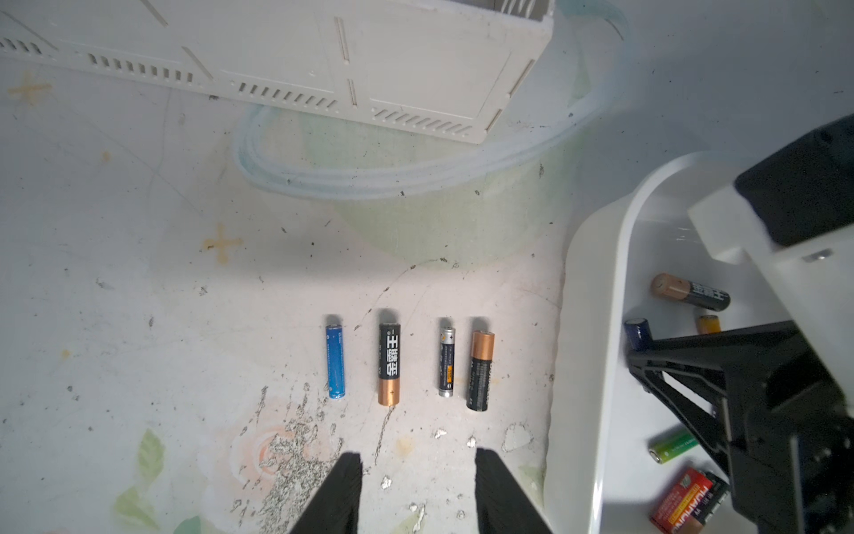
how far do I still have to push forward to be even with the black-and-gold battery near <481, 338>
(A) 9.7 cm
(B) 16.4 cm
A
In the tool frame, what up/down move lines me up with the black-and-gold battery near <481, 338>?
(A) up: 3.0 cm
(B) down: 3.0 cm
B
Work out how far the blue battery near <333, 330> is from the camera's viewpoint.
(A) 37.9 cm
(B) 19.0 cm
B
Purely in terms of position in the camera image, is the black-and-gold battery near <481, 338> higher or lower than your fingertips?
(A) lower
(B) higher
B
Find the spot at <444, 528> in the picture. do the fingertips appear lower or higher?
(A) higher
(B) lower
A
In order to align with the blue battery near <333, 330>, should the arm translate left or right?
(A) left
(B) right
A
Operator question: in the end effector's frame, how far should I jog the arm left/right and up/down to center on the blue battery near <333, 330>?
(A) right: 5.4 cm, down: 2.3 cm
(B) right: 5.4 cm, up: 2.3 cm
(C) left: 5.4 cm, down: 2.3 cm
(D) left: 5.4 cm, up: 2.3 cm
C
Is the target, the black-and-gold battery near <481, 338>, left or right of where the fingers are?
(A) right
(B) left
A
